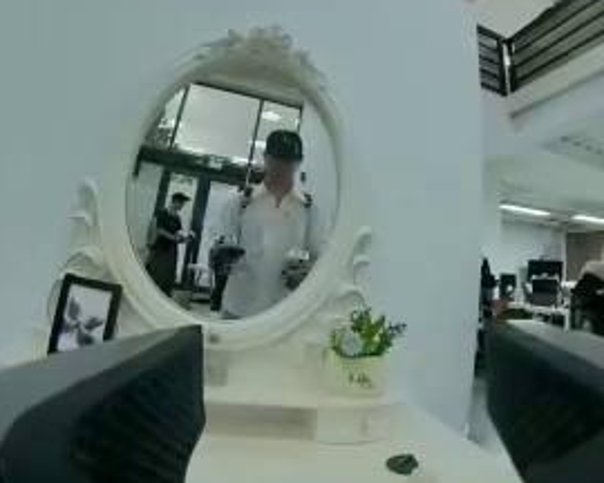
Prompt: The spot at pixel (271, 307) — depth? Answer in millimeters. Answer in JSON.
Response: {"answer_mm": 753}

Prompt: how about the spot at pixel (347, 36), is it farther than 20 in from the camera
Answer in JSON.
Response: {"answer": true}

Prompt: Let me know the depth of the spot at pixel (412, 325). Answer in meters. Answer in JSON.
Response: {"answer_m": 0.822}

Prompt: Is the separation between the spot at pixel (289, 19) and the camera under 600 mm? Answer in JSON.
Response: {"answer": false}

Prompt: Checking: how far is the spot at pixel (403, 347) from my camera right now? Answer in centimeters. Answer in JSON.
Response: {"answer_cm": 81.3}

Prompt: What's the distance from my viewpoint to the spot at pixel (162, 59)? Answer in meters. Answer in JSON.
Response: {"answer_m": 0.664}

